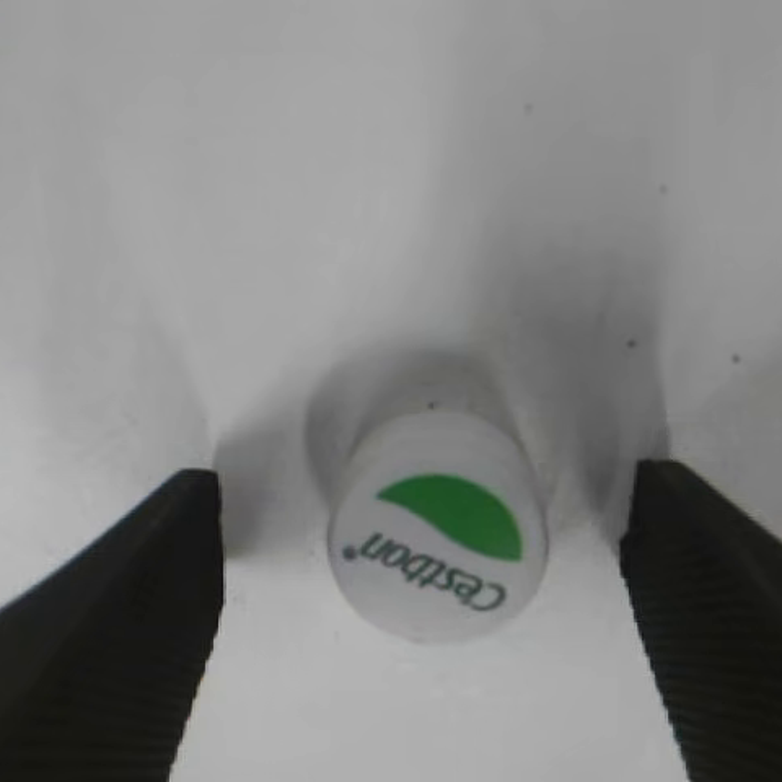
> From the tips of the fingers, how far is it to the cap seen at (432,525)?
27 mm
